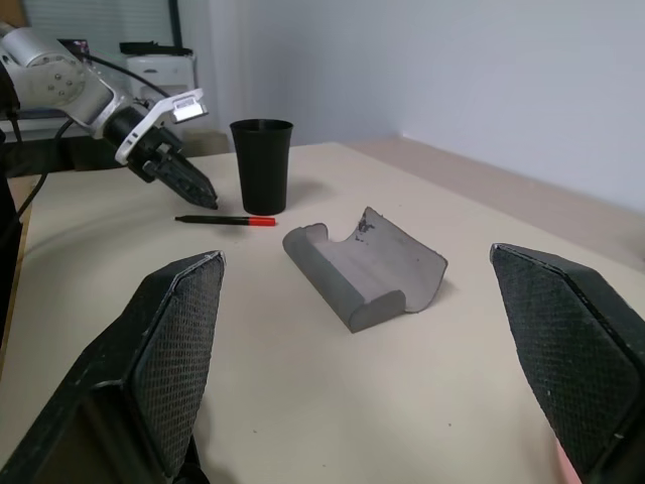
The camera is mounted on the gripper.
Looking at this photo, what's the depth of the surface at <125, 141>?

16.8 inches

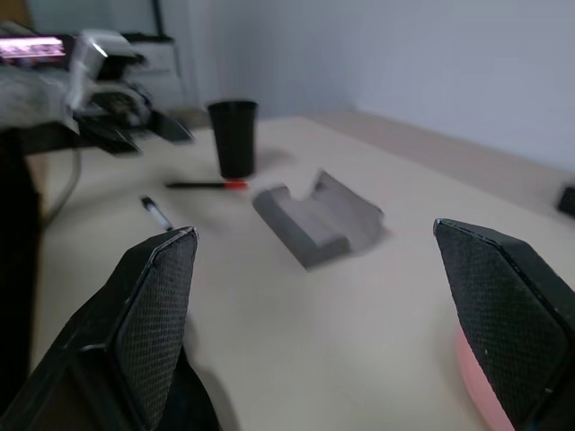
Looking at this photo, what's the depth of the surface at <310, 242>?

14.9 inches

